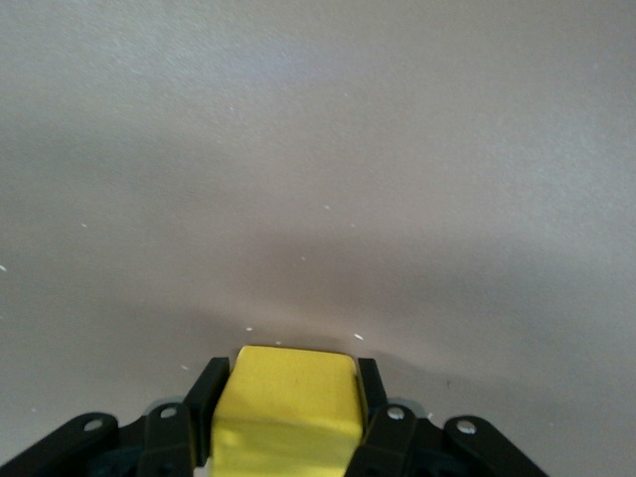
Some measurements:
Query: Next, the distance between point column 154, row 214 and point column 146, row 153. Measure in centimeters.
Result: roughly 2.4 centimeters
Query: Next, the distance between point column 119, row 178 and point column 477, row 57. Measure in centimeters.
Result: roughly 14.7 centimeters
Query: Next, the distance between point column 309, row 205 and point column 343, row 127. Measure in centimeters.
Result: roughly 3.3 centimeters
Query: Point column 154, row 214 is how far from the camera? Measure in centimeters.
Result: I'd estimate 15.6 centimeters.
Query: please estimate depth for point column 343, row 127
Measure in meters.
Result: It's 0.149 meters away.
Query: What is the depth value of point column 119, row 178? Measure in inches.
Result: Looks like 6.1 inches.
